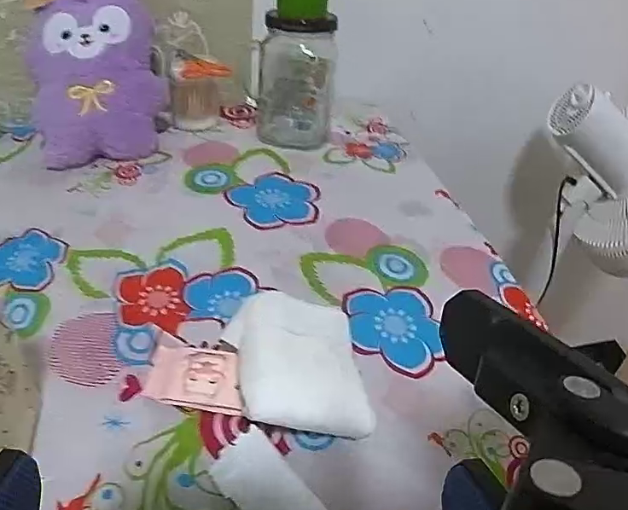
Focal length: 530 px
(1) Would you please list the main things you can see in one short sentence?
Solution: I can see a purple plush toy, a glass jar, a white folded cloth, a pink packet, a white strip, a patterned tablecloth and a white fan-like device.
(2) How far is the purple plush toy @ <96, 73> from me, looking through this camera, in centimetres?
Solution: 45.9
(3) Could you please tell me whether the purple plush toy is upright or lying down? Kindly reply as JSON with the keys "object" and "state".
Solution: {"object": "purple plush toy", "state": "upright"}
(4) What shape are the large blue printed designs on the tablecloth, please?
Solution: Five-petalled flowers
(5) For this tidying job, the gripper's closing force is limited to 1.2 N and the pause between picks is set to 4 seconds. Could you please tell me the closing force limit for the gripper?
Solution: 1.2 N
